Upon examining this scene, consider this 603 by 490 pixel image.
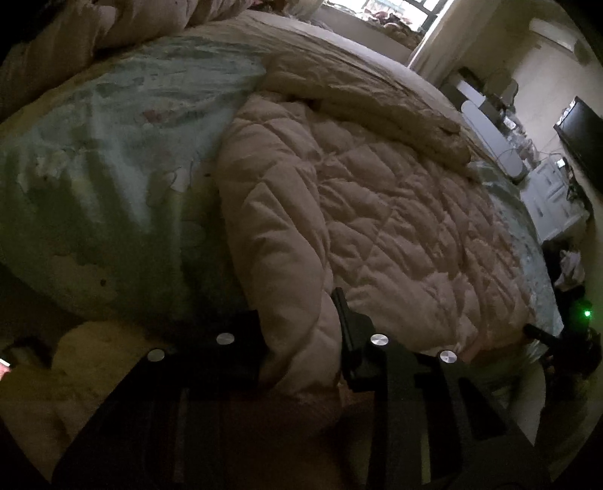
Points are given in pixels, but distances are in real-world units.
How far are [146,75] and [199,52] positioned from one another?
168 millimetres

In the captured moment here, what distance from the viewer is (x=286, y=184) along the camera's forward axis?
13.3cm

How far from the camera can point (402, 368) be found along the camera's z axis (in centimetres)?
6.1

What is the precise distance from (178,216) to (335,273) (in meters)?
0.12

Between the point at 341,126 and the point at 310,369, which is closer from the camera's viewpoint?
the point at 310,369

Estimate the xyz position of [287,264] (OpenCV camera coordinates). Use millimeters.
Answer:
(-6, 10, 96)

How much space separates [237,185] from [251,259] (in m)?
0.06

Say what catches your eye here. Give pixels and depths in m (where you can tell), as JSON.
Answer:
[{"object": "light green patterned sheet", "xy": [112, 150], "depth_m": 0.173}, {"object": "white cabinet", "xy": [557, 196]}, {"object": "pale pink quilted puffer jacket", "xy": [377, 210], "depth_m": 0.192}, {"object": "bunched duvet", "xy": [112, 26]}, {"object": "dark screen", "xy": [583, 139]}, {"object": "window", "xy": [396, 11]}]

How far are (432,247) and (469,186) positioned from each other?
0.29 meters

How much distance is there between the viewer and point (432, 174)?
326 millimetres

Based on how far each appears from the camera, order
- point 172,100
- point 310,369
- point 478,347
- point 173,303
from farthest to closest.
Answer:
point 172,100 > point 478,347 > point 173,303 > point 310,369

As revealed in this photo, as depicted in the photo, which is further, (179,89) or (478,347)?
(179,89)

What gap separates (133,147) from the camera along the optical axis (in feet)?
0.61

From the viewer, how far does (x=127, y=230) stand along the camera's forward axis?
0.14 meters

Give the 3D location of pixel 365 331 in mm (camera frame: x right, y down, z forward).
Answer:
(25, 36, 84)

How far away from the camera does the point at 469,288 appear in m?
0.21

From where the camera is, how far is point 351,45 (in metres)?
0.97

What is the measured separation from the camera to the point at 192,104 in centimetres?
25.7
